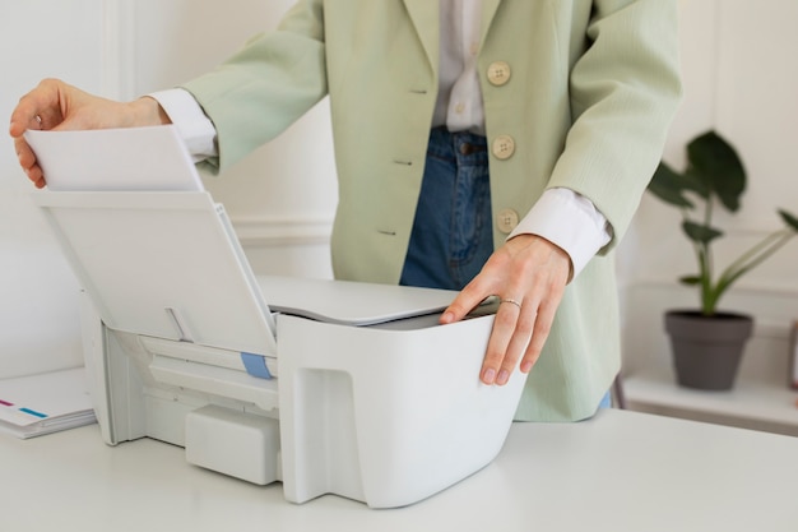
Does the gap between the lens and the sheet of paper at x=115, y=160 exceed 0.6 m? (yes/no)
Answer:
yes
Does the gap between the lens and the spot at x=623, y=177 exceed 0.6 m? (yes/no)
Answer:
yes
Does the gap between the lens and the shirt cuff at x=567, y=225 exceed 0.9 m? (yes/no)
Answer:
yes
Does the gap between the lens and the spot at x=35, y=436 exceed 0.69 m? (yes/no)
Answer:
yes
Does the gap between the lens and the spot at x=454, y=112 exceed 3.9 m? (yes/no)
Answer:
no
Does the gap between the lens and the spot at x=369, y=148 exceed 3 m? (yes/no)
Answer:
no
